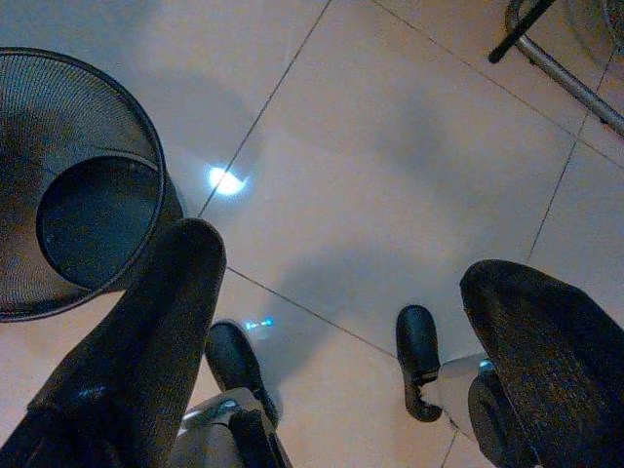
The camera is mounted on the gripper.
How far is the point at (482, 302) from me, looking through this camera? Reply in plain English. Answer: I'd say 9.3 cm.
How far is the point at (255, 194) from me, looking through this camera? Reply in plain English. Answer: I'd say 65.3 cm.
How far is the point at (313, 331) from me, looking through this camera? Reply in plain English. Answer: I'd say 64.7 cm.
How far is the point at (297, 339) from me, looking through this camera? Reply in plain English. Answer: I'd say 64.3 cm.
